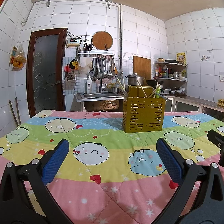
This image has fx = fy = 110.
What's the distance to the mustard-yellow slotted basket located at 143,115 from the camera position? No need to be exact. Tell me briefly. Roughly 0.4 meters from the viewpoint.
what is distance of the surface at 88,85 to the camera
No need to be exact. Tell me briefly. Roughly 1.6 meters.
Which is nearer to us in this shot, the quilt located at 95,189 or the surface at 110,42? Tell me briefly. The quilt located at 95,189 sits closer.
The surface at 124,21 or the surface at 133,184: which one is nearer the camera? Tell me briefly. The surface at 133,184 is closest.
Of the surface at 172,82 and the surface at 84,107, which is a longer way from the camera? Tell me briefly. I'd go with the surface at 172,82.
